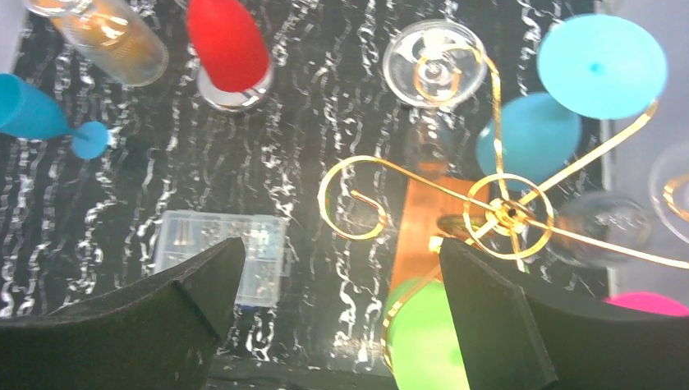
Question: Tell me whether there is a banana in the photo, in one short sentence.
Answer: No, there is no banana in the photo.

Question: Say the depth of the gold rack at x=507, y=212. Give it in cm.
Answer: 23.2 centimeters

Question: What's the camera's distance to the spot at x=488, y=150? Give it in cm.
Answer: 36.1 centimeters

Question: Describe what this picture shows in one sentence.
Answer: A gripper's two dark fingers reach over a black marbled surface holding a gold wire rack, colourful and clear goblet-like items, and a clear compartmented box.

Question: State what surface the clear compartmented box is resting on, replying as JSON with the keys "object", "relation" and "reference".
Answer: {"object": "clear compartmented box", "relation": "on", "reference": "black marbled surface"}

